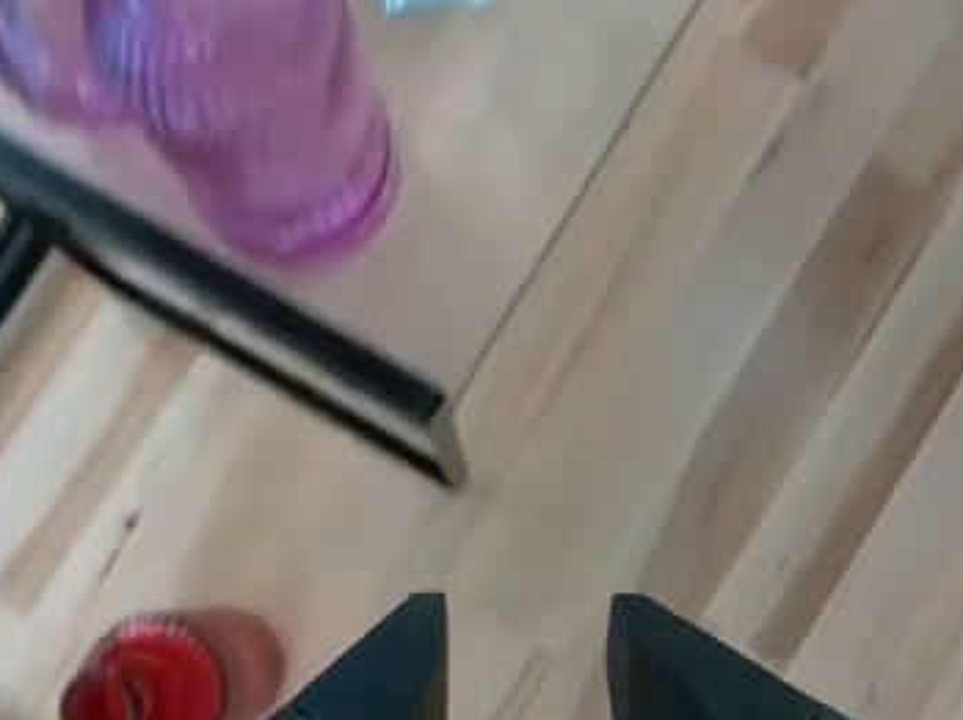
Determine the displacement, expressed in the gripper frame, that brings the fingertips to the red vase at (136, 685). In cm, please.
12.0 left / 11.4 down / 16.5 forward
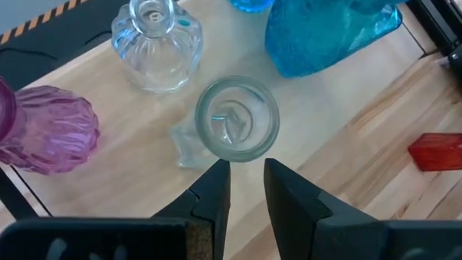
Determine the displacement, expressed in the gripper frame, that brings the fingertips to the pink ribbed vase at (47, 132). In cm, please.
11.8 left / 0.2 up / 3.9 forward
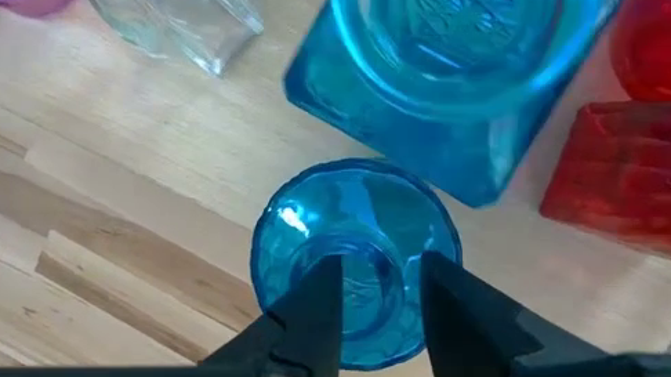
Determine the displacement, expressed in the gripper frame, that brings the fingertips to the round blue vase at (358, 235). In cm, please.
0.6 left / 0.8 up / 0.4 forward
